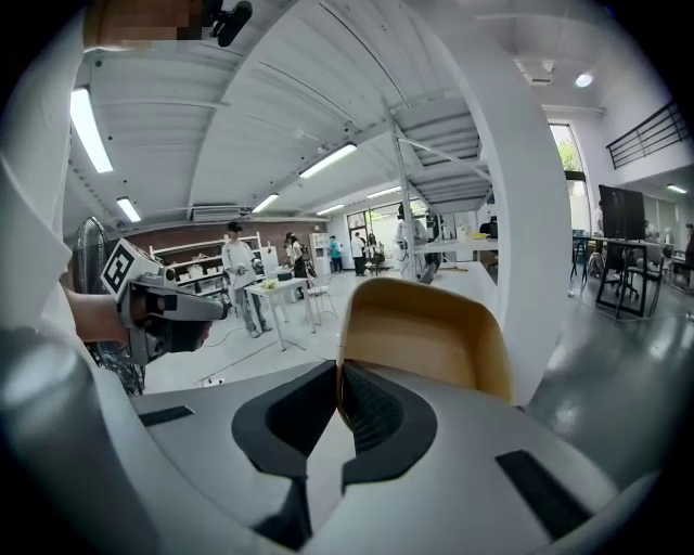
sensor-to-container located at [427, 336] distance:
0.15 m
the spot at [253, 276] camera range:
2.26 m
